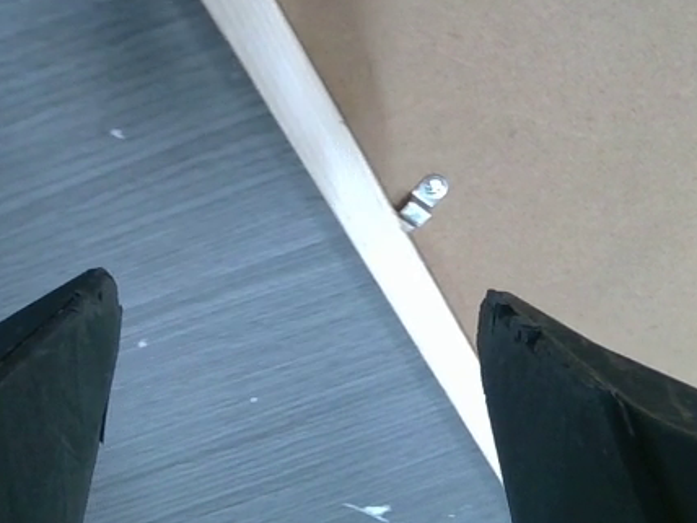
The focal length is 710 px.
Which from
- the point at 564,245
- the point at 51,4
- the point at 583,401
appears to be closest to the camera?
the point at 583,401

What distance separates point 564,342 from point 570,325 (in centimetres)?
14.6

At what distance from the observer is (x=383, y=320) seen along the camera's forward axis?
0.24 meters

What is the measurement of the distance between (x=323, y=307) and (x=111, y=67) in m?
0.10

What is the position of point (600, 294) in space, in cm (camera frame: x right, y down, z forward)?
(8.6, 1.1, 24.7)

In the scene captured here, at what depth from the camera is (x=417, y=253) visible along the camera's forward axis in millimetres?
218

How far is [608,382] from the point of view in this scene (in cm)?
9.5

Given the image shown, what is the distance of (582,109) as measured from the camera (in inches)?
8.35

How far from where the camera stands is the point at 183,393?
24.3 centimetres

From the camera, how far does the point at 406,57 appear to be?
19.4cm

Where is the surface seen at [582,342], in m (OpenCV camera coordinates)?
(0.036, 0.012, 0.112)

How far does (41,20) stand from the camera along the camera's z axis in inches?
6.66

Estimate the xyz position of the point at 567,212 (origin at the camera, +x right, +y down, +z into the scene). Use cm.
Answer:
(7.0, -1.6, 22.8)

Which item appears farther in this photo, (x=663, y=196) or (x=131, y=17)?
(x=663, y=196)

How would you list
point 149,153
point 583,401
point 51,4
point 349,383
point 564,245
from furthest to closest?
point 349,383 → point 564,245 → point 149,153 → point 51,4 → point 583,401

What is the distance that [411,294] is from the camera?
222mm

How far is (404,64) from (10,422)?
0.463 ft

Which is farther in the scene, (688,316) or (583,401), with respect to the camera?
(688,316)

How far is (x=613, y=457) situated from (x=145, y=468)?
208 mm

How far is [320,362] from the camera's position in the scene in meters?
0.25

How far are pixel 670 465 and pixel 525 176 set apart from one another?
0.15 m

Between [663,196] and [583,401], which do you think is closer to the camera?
[583,401]

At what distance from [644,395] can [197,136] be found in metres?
0.14
